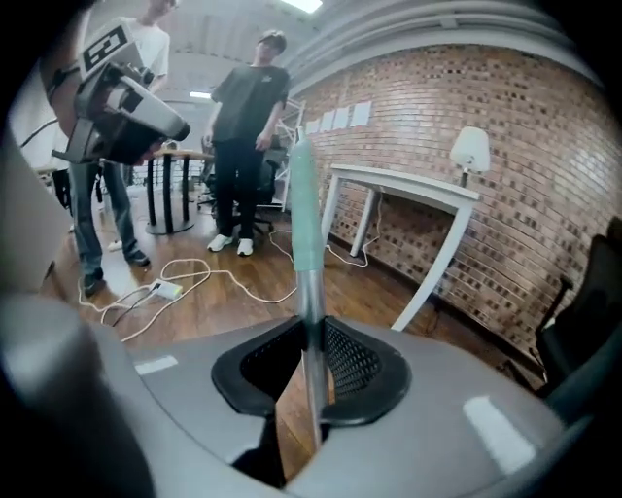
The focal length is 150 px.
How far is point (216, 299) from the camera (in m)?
0.639
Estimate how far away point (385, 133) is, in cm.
108.9
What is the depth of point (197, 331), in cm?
45.7
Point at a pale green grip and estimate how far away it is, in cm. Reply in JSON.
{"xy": [307, 246], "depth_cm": 9.6}
